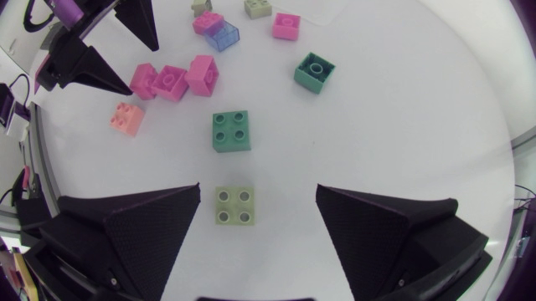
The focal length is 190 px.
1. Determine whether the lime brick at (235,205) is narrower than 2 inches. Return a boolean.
true
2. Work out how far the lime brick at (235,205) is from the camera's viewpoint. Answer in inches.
5.5
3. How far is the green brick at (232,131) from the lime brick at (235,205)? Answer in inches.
2.4
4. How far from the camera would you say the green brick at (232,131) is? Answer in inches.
6.2
